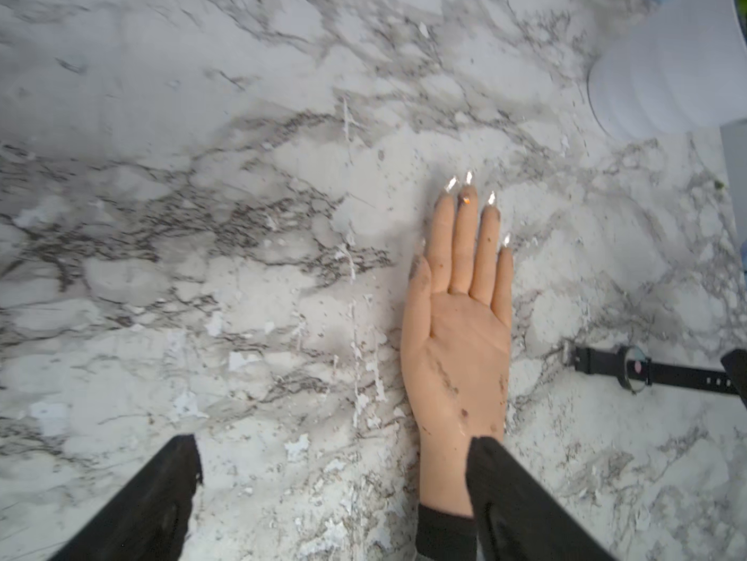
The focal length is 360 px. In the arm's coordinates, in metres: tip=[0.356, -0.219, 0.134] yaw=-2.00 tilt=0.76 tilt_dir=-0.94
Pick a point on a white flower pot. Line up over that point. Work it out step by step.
White flower pot: at (676, 79)
Where the gripper would land: (239, 380)
Gap right in the image ~ 0.349 m
Gap up in the image ~ 0.220 m
Image right, in the arm's axes = (cos(yaw), sin(yaw)) = (cos(-2.00), sin(-2.00)) = (-0.416, -0.909)
Image up, in the arm's axes = (-sin(yaw), cos(yaw)) = (0.909, -0.416)
Move = gap right * image right + gap up * image up = 0.349 * (-0.416, -0.909) + 0.220 * (0.909, -0.416) = (0.055, -0.409) m
Goal = tip + move = (0.356, -0.219) + (0.055, -0.409) = (0.411, -0.628) m
Distance to move = sqrt(0.055**2 + (-0.409)**2) = 0.413 m
Already lined up (within 0.02 m)? 0.413 >= 0.02, so no
